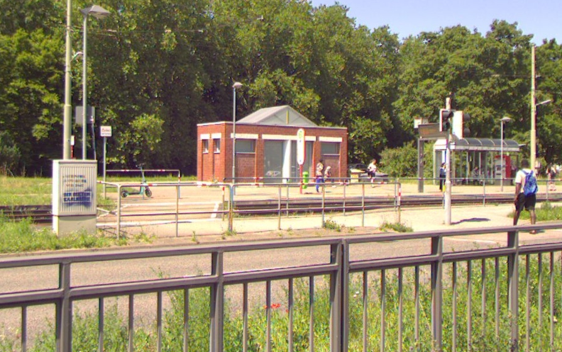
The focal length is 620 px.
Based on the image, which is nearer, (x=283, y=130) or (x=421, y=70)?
(x=283, y=130)

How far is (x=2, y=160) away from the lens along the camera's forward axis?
1807 inches

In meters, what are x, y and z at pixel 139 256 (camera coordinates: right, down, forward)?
(-2.35, 1.28, 10.09)

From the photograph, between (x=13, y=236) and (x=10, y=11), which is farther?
(x=10, y=11)

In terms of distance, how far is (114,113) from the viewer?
5243 cm

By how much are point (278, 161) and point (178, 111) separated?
27.5 meters

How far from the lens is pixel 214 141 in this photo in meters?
33.4

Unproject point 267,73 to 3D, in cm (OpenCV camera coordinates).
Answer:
(-169, -1132, 7088)

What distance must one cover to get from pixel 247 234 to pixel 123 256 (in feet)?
10.2

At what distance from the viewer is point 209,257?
9.90 meters

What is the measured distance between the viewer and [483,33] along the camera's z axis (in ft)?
204

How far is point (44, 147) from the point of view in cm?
5117

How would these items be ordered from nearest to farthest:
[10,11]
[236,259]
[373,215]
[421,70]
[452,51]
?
[236,259] → [373,215] → [10,11] → [452,51] → [421,70]

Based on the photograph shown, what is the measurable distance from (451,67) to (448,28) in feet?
25.0

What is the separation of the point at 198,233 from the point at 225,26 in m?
56.0

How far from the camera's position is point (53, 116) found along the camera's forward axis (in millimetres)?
48693

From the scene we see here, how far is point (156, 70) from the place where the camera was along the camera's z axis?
5486 centimetres

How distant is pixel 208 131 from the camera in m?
33.5

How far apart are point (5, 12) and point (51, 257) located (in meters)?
52.5

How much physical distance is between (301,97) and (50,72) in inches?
1119

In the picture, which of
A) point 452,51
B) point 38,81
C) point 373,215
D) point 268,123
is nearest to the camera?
point 373,215

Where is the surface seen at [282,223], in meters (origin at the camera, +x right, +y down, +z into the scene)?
(0.01, 1.04, 14.20)

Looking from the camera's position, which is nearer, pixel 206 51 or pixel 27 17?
pixel 27 17
